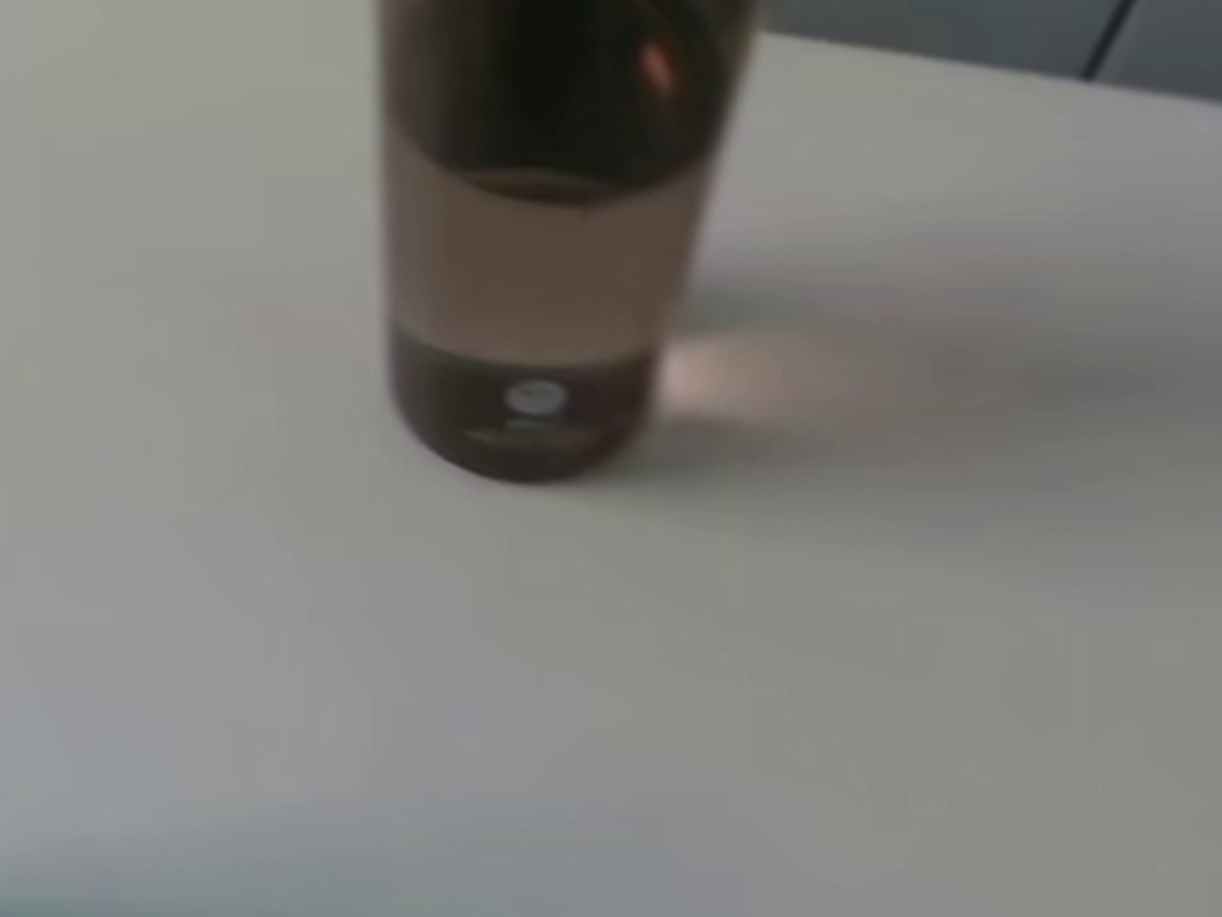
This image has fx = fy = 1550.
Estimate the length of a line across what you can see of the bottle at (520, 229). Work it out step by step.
Physical size ≈ 6.1 cm
Edge pixels: (388, 229), (698, 229)
Size in the image = 698 - 388 = 310 px
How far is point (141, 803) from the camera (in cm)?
31.5
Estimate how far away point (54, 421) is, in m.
0.356
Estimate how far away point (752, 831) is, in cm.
32.9
